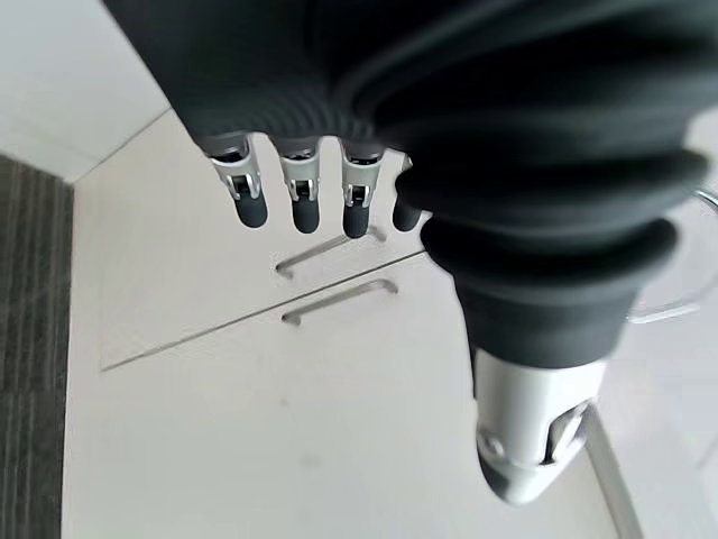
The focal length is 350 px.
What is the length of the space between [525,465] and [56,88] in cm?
77.5

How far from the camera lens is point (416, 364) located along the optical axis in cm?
33.7

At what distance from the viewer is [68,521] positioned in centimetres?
51.8

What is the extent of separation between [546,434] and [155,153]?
730 millimetres

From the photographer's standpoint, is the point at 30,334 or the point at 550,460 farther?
the point at 30,334

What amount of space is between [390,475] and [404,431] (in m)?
0.042

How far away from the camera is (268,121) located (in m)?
0.074

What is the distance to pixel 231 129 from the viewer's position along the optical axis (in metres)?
0.078

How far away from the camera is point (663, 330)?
0.296m

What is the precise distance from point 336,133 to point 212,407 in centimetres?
44.9

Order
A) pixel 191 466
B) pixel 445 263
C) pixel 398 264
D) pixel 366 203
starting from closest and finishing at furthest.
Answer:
pixel 445 263 < pixel 366 203 < pixel 398 264 < pixel 191 466

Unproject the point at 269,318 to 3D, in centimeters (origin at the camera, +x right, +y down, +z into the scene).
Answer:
(-11.7, 3.3, 43.0)

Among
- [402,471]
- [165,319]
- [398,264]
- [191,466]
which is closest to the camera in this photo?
[402,471]

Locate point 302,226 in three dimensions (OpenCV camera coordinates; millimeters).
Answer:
(-34, -36, 190)

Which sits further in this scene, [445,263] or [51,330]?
[51,330]

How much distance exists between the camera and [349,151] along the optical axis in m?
0.123

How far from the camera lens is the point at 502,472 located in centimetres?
7.5

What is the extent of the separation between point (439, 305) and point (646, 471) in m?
0.189

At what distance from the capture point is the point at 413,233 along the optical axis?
1.205 feet

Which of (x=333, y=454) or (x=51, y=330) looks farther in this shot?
(x=51, y=330)

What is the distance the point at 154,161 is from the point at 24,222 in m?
0.251

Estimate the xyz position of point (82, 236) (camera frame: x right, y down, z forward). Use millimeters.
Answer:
(-537, -106, 665)

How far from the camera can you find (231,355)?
0.446 m
